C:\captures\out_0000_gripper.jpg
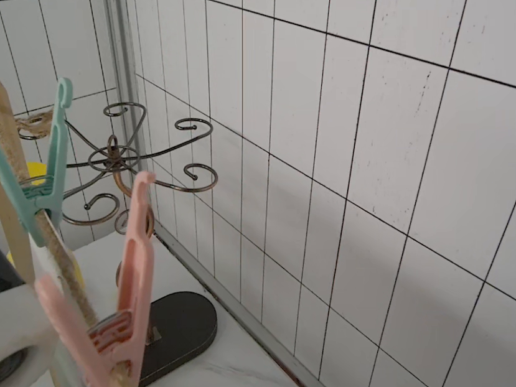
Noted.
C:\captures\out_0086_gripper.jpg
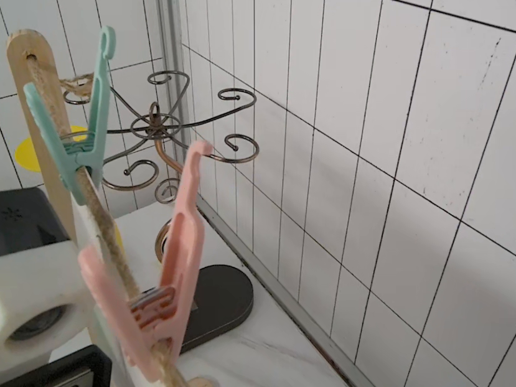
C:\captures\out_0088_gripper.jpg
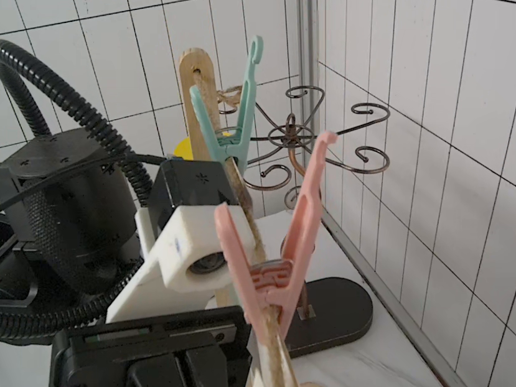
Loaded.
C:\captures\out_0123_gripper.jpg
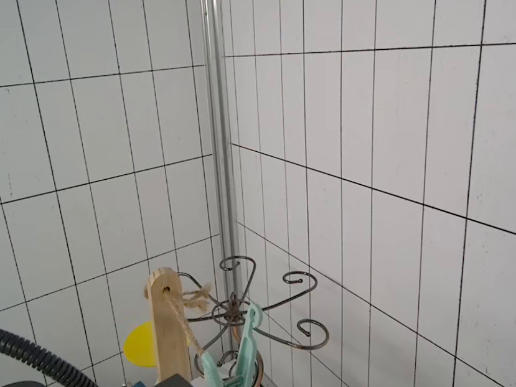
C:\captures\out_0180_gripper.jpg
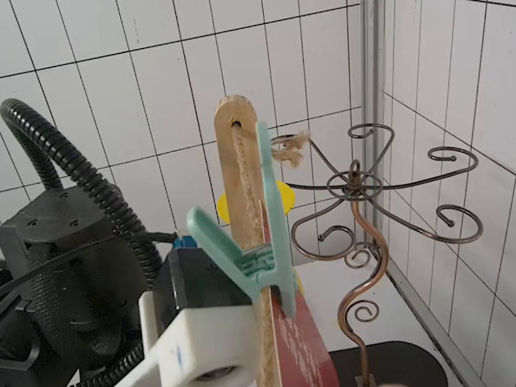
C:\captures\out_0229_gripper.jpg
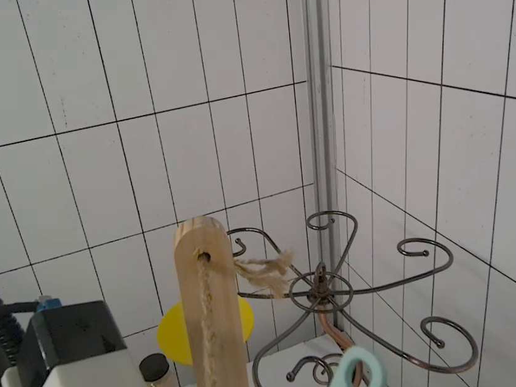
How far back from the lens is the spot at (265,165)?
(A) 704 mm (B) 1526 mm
A
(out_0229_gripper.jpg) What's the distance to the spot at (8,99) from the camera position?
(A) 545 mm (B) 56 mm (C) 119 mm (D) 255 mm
A
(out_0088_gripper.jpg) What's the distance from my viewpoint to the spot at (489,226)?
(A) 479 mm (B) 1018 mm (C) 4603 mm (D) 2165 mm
A
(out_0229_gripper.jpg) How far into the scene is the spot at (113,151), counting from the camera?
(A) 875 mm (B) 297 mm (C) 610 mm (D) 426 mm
C
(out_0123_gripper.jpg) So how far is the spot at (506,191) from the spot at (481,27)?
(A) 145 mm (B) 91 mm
A
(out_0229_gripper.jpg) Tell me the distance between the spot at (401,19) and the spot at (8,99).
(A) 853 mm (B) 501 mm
B
